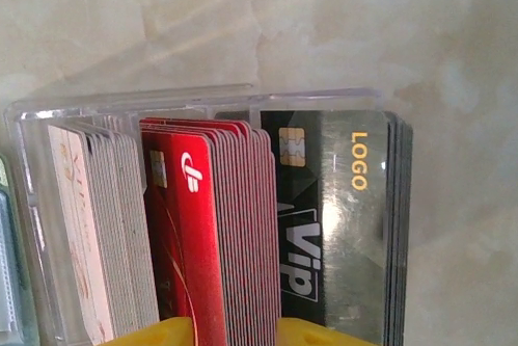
The TCP, moving up or down in the tool frame to center on the credit cards @ x=213, y=242, needs to go 0.012 m up.
Moving straight along its axis, the tool tip reaches the level of the credit cards @ x=213, y=242 after 0.021 m.
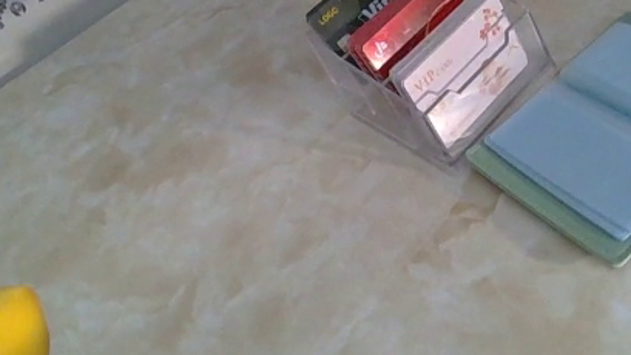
Moving straight along its axis, the tool tip reaches the level of the card holder @ x=628, y=135 after 0.224 m.
